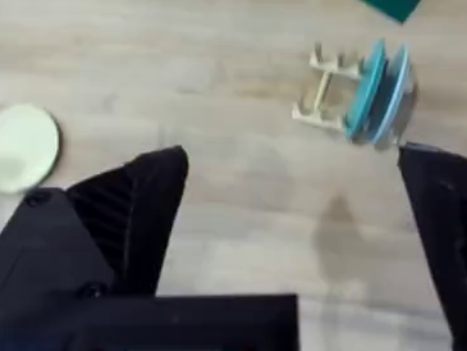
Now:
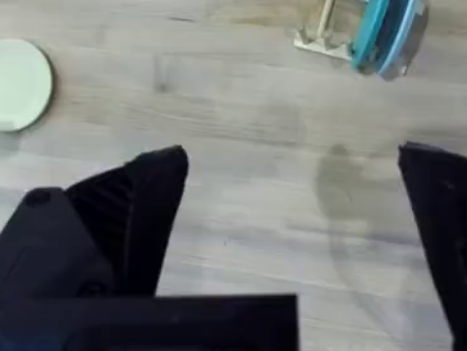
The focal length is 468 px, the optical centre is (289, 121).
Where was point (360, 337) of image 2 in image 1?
out of view
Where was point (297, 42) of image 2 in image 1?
[295, 114]
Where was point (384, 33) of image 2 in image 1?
[376, 107]
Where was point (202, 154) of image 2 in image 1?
[200, 219]
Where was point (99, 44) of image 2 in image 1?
[107, 111]
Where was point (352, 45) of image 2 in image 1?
[346, 117]
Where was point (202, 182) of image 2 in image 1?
[198, 248]
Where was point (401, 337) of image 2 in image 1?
out of view
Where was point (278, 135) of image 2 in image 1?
[274, 202]
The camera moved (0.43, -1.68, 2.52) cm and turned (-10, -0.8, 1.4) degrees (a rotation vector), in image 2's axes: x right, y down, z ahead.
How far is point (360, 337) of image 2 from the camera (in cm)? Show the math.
Same point in image 1: out of view, so can't triangulate
Estimated depth ~ 50.3 cm
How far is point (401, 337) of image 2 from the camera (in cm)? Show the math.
Same point in image 1: out of view, so can't triangulate
Estimated depth ~ 49.8 cm
